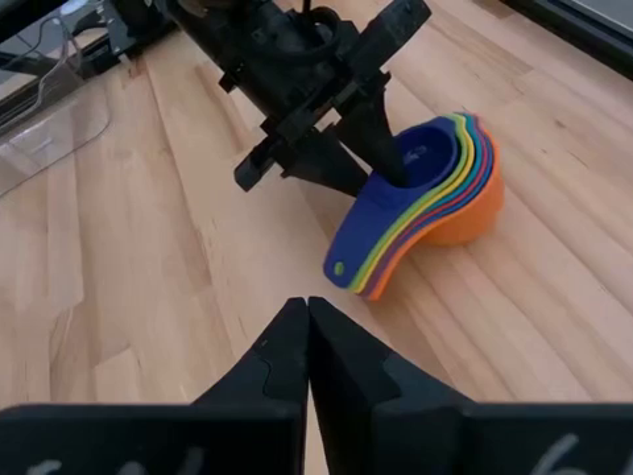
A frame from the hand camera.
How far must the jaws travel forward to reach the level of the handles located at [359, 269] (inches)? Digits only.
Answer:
6.7
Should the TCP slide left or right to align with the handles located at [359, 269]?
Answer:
right
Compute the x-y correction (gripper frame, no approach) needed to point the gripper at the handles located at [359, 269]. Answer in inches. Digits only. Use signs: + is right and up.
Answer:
(2.0, -2.6)
